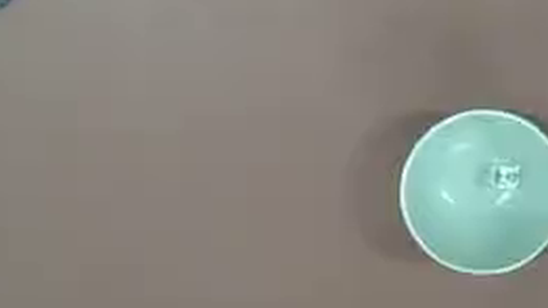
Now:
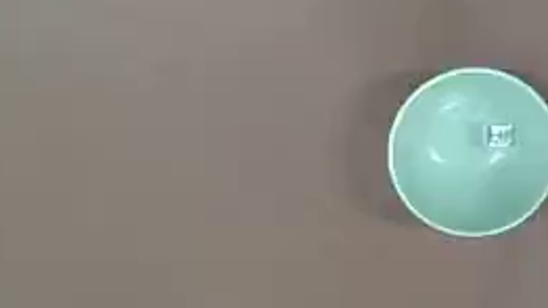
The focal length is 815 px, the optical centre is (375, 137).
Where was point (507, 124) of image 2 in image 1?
[515, 166]
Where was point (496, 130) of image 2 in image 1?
[504, 172]
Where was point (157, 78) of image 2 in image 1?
[177, 115]
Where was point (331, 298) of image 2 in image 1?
out of view
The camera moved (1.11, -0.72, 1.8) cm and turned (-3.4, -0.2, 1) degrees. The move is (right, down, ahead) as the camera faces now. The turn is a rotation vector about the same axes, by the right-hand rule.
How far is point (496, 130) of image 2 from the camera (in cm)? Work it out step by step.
Match in image 1: (504, 172)
Lens distortion: small
With the camera's turn undone = (504, 172) rotated by (3.4, 0.2, -1) degrees = (507, 121)
Disparity in x = 507 - 496 = 11 px
Pixels from centre = 507 - 375 = 132 px
Depth = (focal length × move right - pixels from centre × move ahead) / disparity = (815 × 1.11 - 132 × 1.8) / 11 = (904.65 - 237.6) / 11 = 667.05 / 11 = 60.6 cm
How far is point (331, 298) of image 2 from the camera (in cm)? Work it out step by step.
Match in image 1: out of view, so can't triangulate
Depth ≈ 64.6 cm
